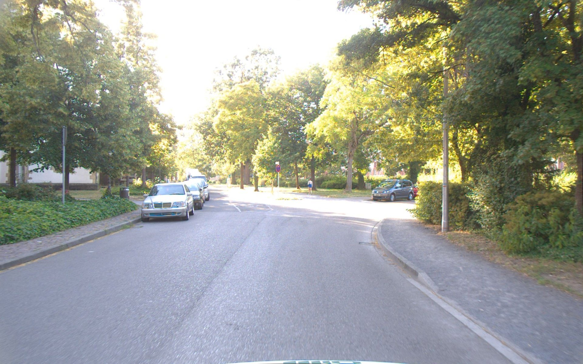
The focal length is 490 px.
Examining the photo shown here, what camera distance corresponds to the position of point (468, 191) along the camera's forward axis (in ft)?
43.5

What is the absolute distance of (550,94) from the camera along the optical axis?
26.7ft

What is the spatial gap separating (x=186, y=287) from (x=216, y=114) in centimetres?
6405

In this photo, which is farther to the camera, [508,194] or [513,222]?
[508,194]

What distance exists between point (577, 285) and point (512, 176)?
15.6 feet

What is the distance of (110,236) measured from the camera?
14393 millimetres

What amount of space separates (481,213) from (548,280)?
214 inches

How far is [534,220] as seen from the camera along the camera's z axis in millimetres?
9227

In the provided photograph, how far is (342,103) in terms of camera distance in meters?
42.3

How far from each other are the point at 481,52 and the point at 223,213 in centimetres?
1727

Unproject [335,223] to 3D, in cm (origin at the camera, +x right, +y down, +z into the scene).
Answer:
(149, 158, 1832)

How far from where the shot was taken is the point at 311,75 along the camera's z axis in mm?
57410

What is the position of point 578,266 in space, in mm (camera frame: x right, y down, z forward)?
(4475, 1323, 7778)

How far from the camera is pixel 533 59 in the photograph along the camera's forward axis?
873cm

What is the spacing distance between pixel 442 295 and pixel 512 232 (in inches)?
115

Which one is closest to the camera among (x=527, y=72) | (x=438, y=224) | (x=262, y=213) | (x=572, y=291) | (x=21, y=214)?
(x=572, y=291)

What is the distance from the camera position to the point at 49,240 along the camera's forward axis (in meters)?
12.0

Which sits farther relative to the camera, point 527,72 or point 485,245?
point 485,245

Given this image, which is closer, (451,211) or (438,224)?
(451,211)

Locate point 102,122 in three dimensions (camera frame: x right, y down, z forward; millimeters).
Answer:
(-9117, -2541, 23016)

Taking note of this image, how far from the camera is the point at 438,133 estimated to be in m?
15.9

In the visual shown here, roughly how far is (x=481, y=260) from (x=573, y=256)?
5.00ft

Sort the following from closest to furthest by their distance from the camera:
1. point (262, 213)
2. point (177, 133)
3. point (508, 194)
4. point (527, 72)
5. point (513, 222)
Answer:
point (527, 72) → point (513, 222) → point (508, 194) → point (262, 213) → point (177, 133)
